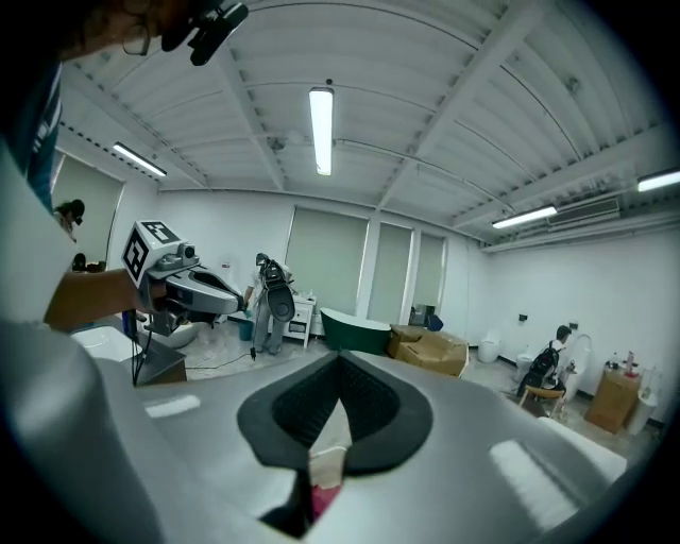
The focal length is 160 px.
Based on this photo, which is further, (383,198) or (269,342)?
(383,198)

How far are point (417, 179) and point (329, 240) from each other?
2026mm

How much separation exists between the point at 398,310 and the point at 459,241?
2352 millimetres

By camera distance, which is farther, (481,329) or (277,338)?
(481,329)

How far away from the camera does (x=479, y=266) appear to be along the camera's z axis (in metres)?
3.450

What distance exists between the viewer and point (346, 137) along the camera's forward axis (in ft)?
5.519

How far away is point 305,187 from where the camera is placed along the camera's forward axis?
300.0cm

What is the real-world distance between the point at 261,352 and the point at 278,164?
3063 millimetres

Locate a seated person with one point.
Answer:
[549,368]

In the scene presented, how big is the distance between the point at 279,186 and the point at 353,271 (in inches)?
88.74

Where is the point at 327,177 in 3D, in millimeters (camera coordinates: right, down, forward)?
(-171, -1718, 2697)

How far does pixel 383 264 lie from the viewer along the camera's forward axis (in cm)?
341.2

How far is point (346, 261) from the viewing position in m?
3.403

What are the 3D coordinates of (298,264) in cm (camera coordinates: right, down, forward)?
(-81.7, -16.7, 331.0)

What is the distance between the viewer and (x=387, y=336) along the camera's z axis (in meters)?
2.712

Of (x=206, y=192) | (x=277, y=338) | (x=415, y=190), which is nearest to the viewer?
(x=277, y=338)

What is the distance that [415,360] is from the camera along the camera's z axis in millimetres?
1784

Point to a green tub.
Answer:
(358, 329)

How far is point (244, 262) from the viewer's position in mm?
3118
